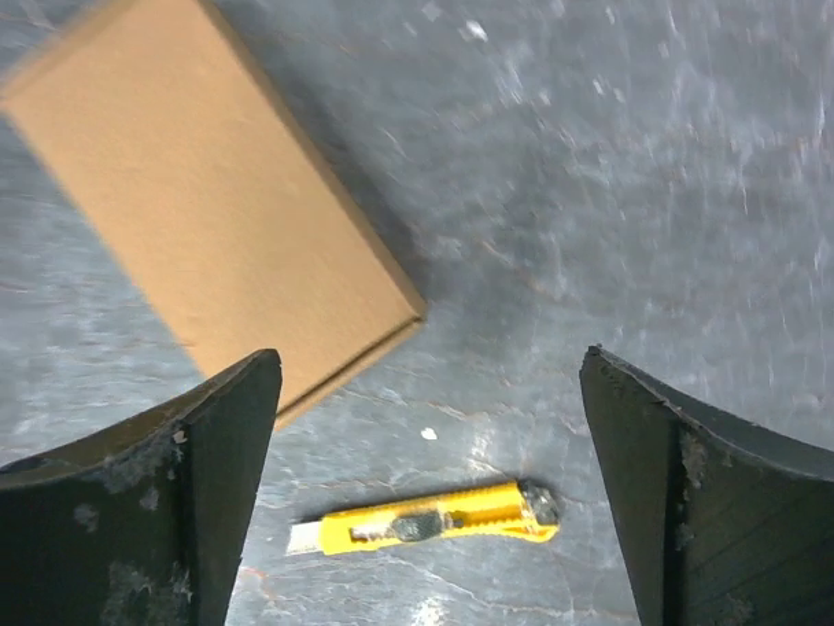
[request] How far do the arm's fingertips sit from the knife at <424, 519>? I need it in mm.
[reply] 163mm
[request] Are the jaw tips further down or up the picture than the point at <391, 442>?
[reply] up
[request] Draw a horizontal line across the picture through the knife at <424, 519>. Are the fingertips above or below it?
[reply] above
